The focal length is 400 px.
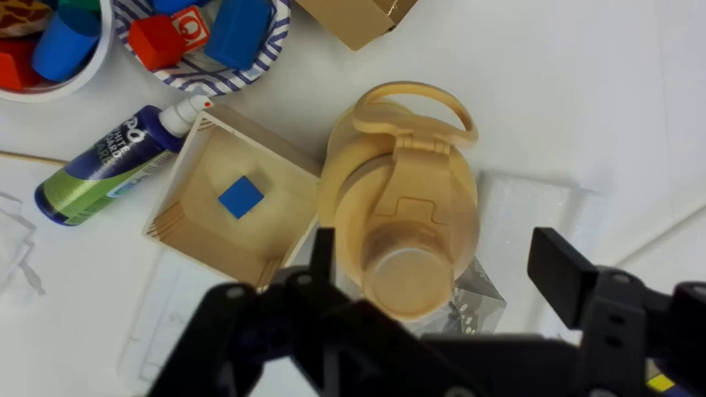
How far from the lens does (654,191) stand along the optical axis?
0.42 metres

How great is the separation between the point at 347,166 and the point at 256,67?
6.55 inches

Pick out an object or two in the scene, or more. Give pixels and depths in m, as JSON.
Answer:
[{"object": "bottle", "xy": [405, 193], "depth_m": 0.193}]

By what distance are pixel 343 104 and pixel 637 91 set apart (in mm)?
283

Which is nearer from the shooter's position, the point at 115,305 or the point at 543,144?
the point at 543,144

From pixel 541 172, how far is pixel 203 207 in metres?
0.34

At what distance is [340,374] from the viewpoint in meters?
0.10

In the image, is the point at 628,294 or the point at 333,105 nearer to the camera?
the point at 628,294

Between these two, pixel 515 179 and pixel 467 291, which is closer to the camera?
pixel 467 291

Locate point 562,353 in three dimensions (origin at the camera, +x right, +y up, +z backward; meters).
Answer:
(0.046, -0.035, -0.091)

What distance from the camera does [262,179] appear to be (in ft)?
1.32

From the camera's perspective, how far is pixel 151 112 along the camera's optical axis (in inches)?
14.09

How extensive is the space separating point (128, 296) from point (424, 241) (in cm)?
39.8

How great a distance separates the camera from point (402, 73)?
37.9 centimetres

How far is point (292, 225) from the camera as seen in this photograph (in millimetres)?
416

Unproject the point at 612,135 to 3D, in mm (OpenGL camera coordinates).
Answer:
(255, 64, -403)

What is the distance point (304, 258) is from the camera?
1.423ft

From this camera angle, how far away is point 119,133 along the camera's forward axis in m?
0.36
